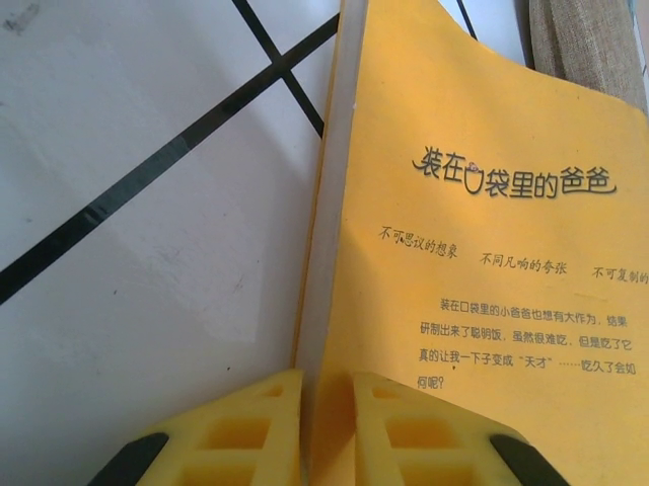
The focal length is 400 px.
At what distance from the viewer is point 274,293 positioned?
96mm

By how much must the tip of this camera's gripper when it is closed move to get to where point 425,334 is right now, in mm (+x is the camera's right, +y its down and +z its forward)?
(26, -11, 12)

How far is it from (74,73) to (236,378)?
0.067m

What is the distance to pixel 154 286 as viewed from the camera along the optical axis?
7.8 cm

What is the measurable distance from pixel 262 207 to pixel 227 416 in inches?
1.82

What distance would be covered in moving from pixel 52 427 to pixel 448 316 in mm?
92

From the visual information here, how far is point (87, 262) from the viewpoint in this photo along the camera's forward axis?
0.071 meters

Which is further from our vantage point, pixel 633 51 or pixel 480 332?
pixel 633 51

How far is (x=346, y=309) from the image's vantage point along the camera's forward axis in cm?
9.3

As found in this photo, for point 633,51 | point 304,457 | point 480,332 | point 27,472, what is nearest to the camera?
point 27,472

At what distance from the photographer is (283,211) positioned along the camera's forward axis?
0.099m

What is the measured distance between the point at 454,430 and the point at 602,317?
3.53 inches

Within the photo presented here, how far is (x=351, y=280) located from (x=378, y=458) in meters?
0.043

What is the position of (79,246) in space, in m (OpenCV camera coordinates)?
(-0.043, 0.000, 0.070)

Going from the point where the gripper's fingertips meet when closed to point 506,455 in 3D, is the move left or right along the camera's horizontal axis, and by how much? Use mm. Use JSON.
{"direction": "right", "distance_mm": 26}

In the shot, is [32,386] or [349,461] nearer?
[32,386]

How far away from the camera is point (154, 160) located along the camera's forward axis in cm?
7.9

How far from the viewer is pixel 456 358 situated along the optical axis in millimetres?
110

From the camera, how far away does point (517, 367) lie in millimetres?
116

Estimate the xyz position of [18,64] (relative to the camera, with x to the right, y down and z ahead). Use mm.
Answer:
(-50, -30, 65)

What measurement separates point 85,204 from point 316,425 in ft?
0.210

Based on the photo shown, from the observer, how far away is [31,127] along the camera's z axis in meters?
0.066

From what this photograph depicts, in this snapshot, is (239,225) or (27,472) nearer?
(27,472)

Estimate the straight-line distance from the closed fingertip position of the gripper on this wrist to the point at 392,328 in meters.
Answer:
0.022

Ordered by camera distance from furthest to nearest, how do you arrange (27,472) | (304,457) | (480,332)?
(480,332), (304,457), (27,472)

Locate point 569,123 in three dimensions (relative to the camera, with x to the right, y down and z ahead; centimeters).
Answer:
(8.8, -4.4, 14.2)

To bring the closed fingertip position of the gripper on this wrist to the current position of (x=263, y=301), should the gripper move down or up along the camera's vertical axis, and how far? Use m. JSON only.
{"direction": "up", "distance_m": 0.021}
